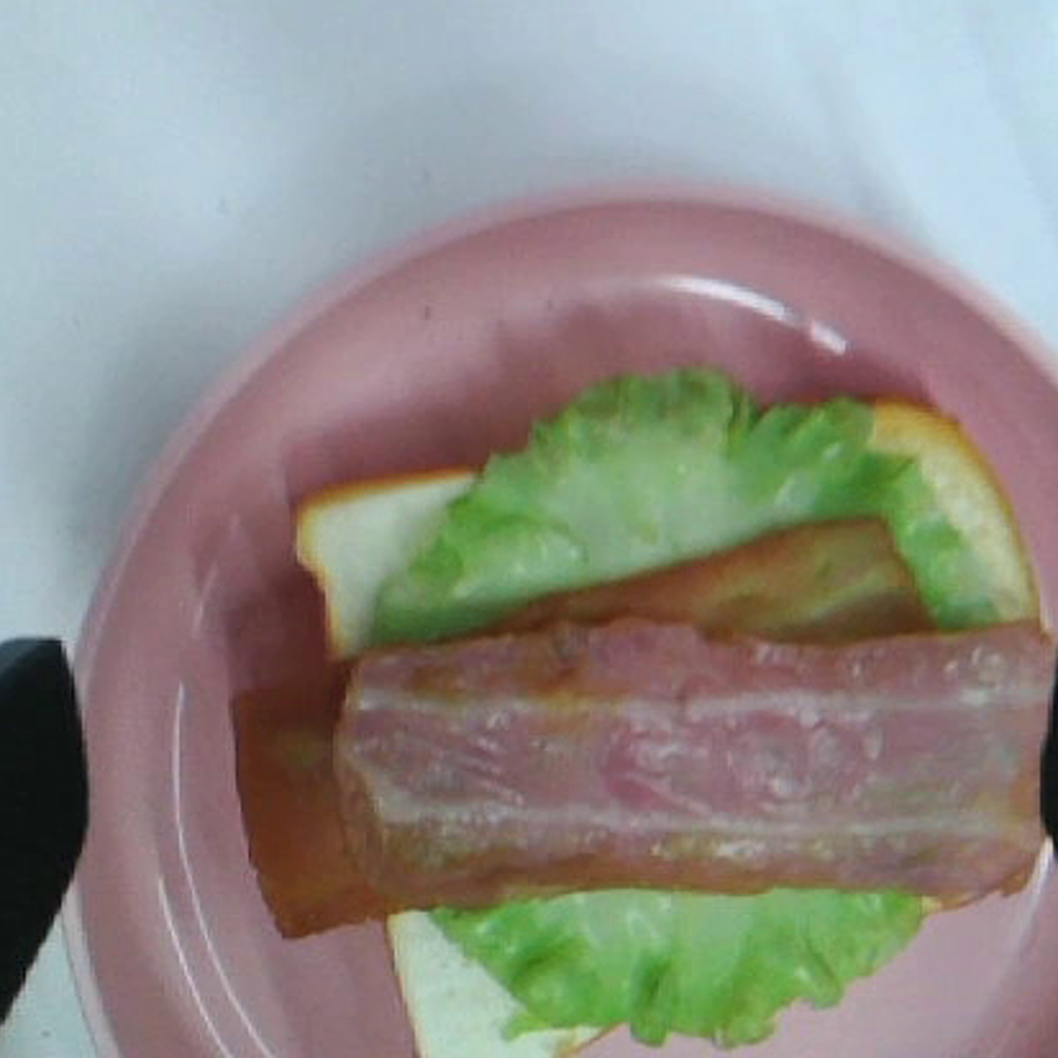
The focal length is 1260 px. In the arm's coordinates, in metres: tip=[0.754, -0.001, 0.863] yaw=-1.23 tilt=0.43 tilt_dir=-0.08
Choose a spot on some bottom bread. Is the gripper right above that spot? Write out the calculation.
Bottom bread: at (354, 546)
Going straight down, the gripper lands at: (446, 583)
Error right in the picture ≈ -0.016 m
Error up in the picture ≈ 0.006 m
Picture right, in the arm's axes = (cos(yaw), sin(yaw)) = (cos(-1.23), sin(-1.23)) = (0.334, -0.942)
Picture up, in the arm's axes = (-sin(yaw), cos(yaw)) = (0.942, 0.334)
Move = error right × picture right + error up × picture up = -0.016 × (0.334, -0.942) + 0.006 × (0.942, 0.334) = (0.000, 0.017) m
New position = tip + move = (0.754, -0.001) + (0.000, 0.017) = (0.754, 0.016) m
Distance to move = √(0.000² + 0.017²) = 0.017 m
Lined up (within 0.02 m)? 0.017 < 0.02, so yes
